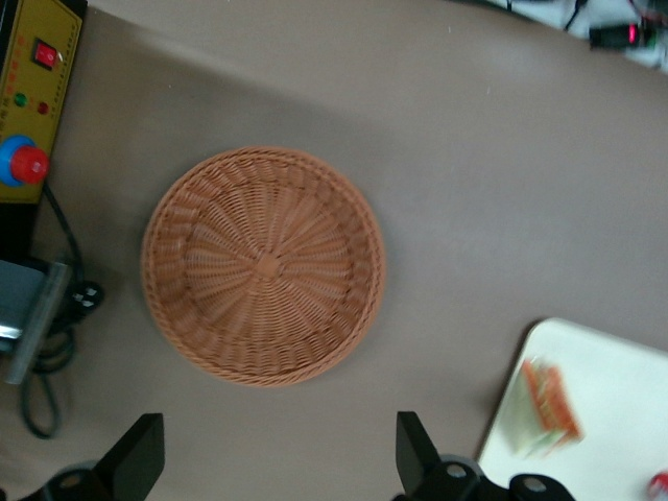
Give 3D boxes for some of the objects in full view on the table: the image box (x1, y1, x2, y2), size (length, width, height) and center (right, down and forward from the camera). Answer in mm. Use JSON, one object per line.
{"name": "brown wicker basket", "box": [142, 147, 385, 386], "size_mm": [282, 282, 55], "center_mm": [-84, 22, 513]}

